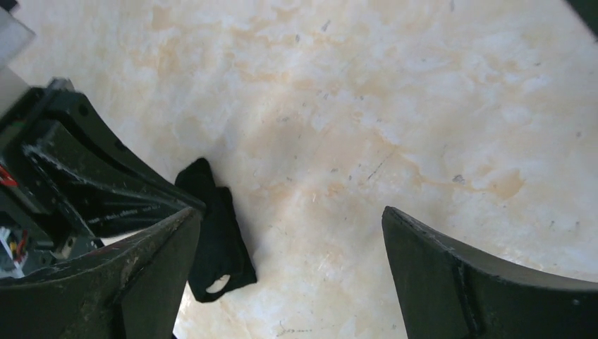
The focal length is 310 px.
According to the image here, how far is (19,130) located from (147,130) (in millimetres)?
164

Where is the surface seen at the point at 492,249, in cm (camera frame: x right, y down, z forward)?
(12.2, 4.9, 19.1)

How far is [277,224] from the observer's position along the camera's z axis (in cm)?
25.3

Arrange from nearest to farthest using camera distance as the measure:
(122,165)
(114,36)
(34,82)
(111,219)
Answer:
(122,165) < (111,219) < (114,36) < (34,82)

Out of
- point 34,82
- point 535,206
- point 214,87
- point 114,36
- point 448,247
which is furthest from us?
point 34,82

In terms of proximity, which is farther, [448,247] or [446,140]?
[446,140]

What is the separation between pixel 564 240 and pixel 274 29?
10.08 inches

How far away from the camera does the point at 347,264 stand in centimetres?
22.8

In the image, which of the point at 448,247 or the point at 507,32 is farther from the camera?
the point at 507,32

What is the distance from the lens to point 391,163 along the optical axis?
0.717 ft

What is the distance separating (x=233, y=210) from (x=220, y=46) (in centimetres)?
15.5

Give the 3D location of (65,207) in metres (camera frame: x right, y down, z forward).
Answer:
(-0.150, 0.023, 0.193)

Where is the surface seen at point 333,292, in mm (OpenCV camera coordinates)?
(26, 91, 231)

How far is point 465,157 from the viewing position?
20.0cm

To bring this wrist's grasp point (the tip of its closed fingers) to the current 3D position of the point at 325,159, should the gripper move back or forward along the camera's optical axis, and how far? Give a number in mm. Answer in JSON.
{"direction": "forward", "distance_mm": 90}

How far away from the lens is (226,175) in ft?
0.905

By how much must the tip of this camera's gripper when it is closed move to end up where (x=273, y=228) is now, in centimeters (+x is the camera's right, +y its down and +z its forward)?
(-1.7, 2.7, 10.5)

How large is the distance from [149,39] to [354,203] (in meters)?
0.279

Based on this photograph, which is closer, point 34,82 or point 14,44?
point 14,44

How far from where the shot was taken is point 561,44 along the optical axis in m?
0.182

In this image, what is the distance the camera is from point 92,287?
7.0cm

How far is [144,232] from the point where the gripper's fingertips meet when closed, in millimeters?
66

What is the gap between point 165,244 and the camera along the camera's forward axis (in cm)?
10.9

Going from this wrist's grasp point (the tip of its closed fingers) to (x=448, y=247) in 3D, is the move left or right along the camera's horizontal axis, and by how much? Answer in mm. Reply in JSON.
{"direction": "right", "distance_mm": 50}

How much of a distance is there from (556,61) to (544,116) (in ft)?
0.111

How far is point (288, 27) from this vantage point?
0.848 feet

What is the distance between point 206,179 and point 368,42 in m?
0.173
